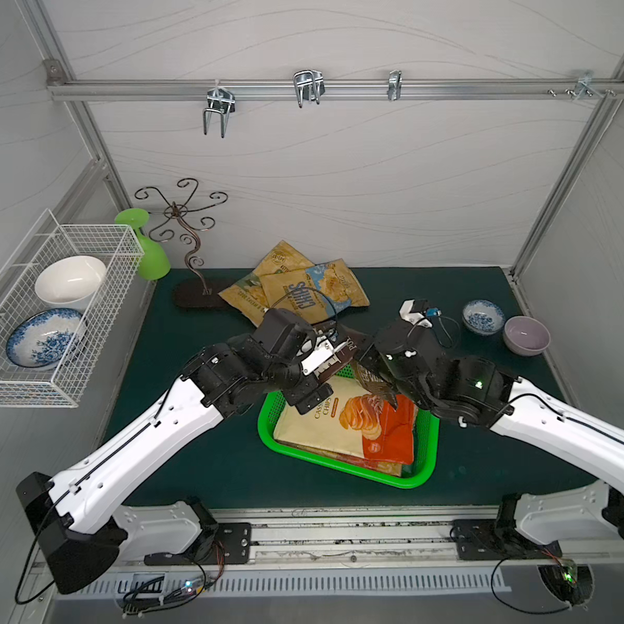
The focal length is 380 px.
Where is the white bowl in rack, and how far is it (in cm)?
(73, 280), 73.0 cm
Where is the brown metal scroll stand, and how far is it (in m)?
(193, 296), 1.150 m
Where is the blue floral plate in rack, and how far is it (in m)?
(39, 340), 0.658 m
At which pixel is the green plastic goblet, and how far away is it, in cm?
(155, 264), 97.7 cm
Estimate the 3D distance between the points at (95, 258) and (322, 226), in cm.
65.2
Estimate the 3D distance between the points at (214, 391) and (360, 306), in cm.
72.6
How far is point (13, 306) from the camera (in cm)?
65.2
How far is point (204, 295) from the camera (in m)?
1.162
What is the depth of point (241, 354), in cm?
50.6
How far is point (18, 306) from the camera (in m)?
0.663
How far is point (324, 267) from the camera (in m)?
1.222
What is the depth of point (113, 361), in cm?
102.8
